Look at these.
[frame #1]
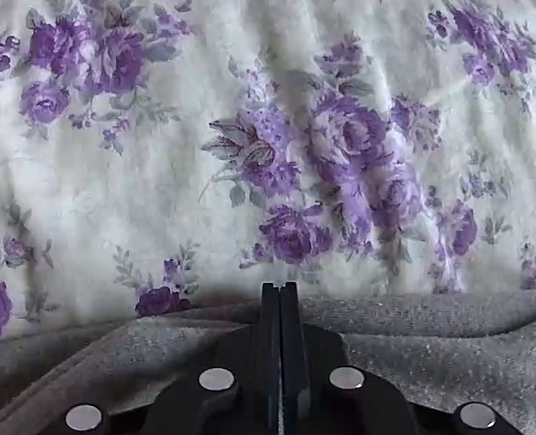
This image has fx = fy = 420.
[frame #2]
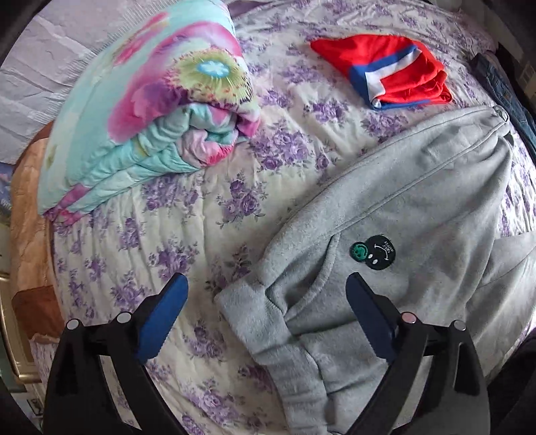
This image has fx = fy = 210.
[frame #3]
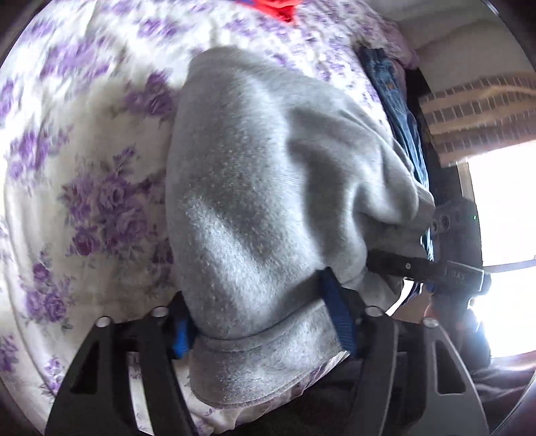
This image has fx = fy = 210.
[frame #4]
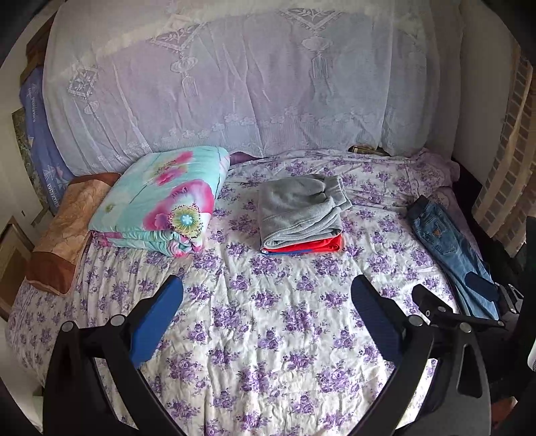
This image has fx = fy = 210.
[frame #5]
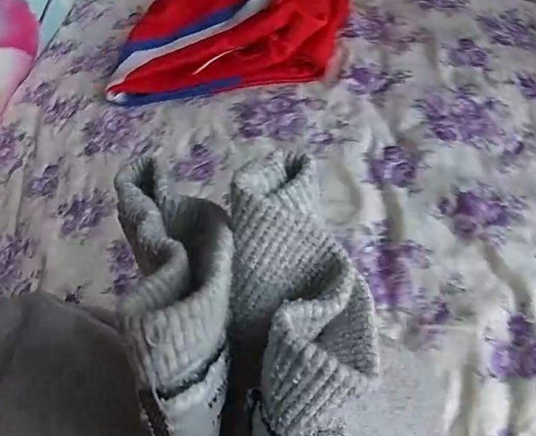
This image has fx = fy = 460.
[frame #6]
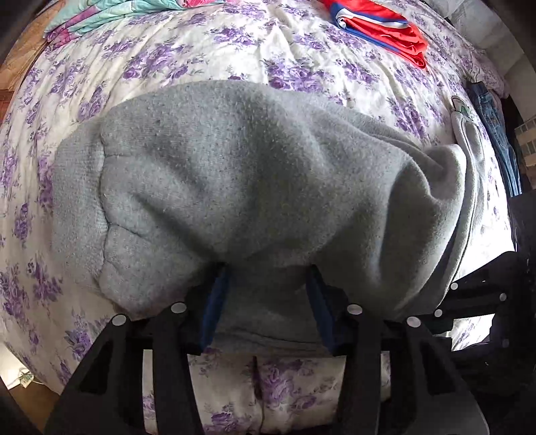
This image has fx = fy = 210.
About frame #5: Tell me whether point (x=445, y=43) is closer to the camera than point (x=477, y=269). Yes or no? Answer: no
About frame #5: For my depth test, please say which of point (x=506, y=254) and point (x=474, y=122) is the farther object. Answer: point (x=474, y=122)
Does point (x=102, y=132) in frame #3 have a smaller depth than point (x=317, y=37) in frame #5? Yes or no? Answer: yes
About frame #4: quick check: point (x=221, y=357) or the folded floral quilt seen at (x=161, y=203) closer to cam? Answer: point (x=221, y=357)
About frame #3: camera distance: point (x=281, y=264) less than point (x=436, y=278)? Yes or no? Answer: yes
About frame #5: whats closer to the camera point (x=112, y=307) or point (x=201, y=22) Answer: point (x=112, y=307)
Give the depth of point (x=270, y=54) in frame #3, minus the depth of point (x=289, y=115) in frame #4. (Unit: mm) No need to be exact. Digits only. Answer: -458
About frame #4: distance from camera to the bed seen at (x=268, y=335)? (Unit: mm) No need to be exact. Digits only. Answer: 389
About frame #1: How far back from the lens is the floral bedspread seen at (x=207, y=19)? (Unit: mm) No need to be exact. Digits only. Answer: 126
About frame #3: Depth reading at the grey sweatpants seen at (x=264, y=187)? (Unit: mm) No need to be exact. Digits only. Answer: 88
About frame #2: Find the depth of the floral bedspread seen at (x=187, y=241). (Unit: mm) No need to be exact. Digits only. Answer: 216
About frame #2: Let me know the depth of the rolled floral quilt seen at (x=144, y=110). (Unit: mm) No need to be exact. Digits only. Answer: 158
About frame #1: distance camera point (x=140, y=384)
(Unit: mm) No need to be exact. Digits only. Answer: 98
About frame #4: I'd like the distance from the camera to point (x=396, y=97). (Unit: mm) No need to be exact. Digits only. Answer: 523
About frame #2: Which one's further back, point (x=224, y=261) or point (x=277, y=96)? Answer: point (x=277, y=96)
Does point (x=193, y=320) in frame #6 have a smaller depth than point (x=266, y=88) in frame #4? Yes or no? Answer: yes
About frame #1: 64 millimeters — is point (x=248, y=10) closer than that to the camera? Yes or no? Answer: no
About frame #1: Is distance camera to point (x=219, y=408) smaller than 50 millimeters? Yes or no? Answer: no
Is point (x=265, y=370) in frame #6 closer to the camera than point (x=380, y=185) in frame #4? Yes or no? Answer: yes
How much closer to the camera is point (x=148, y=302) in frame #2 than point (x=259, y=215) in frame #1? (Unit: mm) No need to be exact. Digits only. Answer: 44
